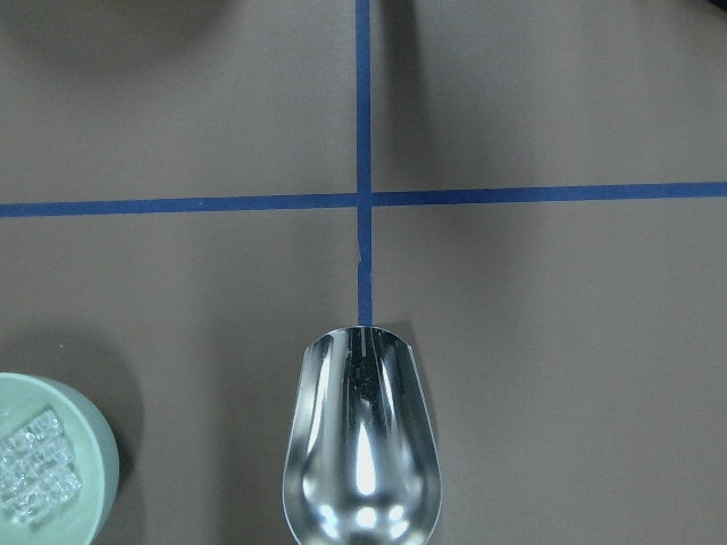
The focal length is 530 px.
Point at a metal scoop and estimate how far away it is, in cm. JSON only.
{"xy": [361, 444], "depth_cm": 33.4}
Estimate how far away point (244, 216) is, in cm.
37.9
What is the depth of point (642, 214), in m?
0.357
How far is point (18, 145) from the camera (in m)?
0.395
